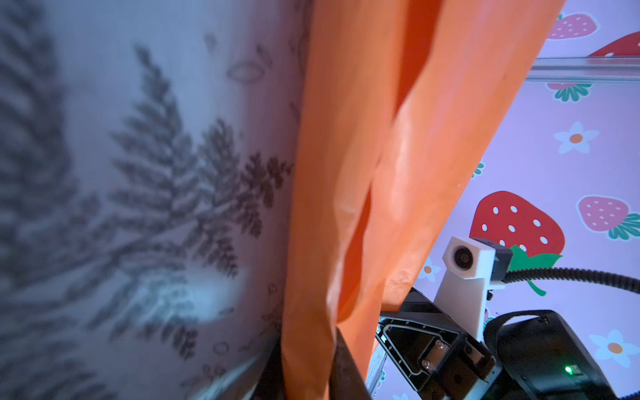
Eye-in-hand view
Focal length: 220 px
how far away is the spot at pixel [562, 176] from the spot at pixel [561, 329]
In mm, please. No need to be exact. 445mm
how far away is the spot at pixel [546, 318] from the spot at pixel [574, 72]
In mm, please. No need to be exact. 531mm
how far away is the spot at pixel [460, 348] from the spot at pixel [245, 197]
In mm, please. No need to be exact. 239mm
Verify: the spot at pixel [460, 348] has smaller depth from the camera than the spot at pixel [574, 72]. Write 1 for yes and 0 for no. 1
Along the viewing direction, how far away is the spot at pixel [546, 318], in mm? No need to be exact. 222mm
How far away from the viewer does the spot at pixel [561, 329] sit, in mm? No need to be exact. 207mm
